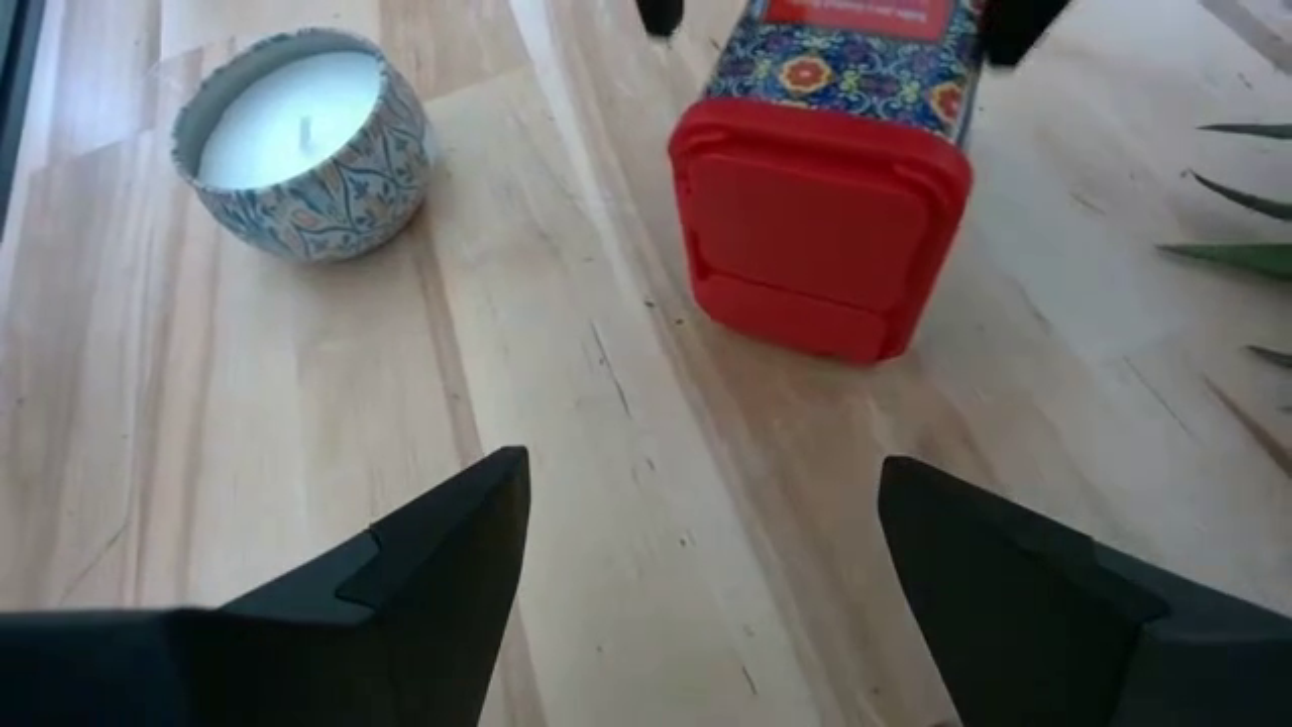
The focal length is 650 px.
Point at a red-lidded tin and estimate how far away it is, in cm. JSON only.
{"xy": [822, 174], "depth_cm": 10.3}
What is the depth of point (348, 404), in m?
0.166
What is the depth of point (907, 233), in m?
0.103
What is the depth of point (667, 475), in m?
0.145
